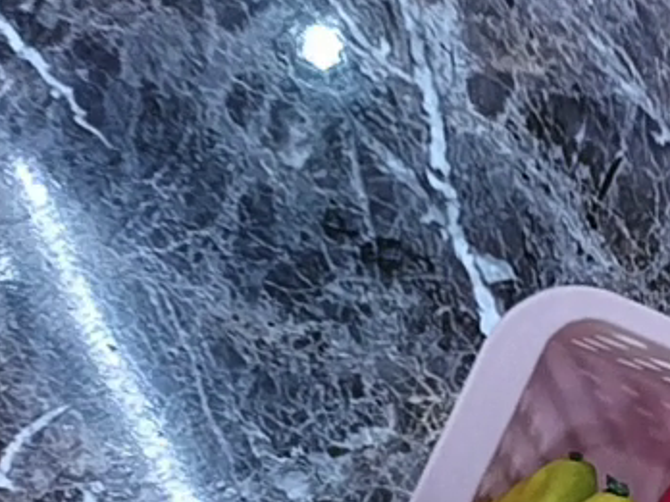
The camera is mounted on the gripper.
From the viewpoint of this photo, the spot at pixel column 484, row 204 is 20.8 centimeters away.
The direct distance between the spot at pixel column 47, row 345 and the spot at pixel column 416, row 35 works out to 17.4 centimeters.
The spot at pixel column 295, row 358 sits 21.3 centimeters from the camera.
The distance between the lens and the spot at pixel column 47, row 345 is 23.1 centimeters.
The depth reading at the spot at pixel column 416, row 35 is 21.8 centimeters.
